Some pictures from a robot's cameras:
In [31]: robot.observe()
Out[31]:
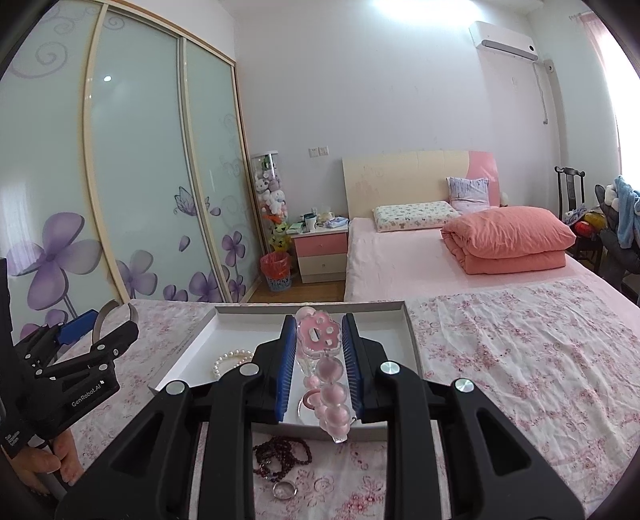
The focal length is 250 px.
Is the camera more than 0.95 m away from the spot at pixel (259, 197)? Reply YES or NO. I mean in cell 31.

YES

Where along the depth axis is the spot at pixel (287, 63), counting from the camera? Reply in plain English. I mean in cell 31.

Seen from the camera, the spot at pixel (287, 63) lies at a depth of 1.78 m.

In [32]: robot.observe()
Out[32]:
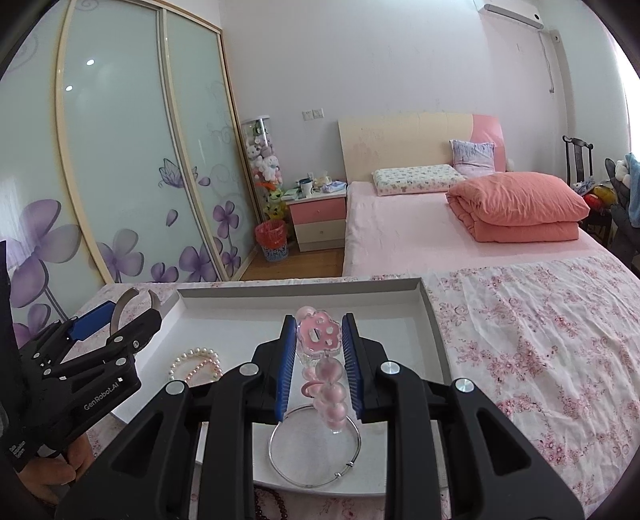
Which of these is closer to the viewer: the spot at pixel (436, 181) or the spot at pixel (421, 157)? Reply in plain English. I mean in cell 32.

Between the spot at pixel (421, 157) and the spot at pixel (436, 181), the nearer to the camera turns out to be the spot at pixel (436, 181).

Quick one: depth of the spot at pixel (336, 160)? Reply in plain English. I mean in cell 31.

Measured from the camera, the spot at pixel (336, 160) is 2.09 m away.

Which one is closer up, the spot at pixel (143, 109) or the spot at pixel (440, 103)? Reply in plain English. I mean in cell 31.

In the depth comparison of the spot at pixel (143, 109) and the spot at pixel (440, 103), the closer one is the spot at pixel (143, 109).

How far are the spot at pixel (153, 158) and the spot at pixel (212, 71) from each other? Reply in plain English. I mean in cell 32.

The 3D distance between the spot at pixel (153, 158) and the spot at pixel (212, 71) comes to 1.09 m.

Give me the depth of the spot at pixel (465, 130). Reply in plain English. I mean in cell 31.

The scene depth at the spot at pixel (465, 130) is 1.77 m.

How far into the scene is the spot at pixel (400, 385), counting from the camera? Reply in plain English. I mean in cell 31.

Measured from the camera, the spot at pixel (400, 385) is 0.06 m away.

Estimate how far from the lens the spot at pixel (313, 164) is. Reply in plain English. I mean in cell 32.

The distance from the camera to the spot at pixel (313, 164) is 2.04 m.

